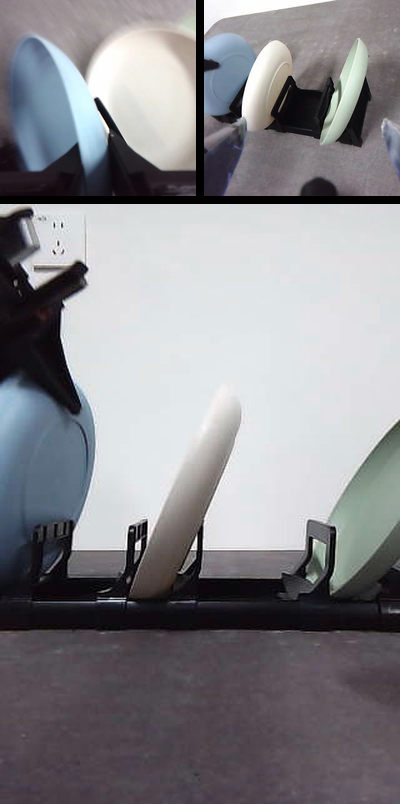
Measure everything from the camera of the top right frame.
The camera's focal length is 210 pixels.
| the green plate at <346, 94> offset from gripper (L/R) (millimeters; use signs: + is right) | +41 |
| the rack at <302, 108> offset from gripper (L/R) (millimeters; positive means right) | -31 |
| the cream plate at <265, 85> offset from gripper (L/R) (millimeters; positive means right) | -84 |
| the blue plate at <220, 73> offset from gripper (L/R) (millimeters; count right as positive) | -196 |
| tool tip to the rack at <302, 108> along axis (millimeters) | 331 |
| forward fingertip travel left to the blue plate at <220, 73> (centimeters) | 29.6 |
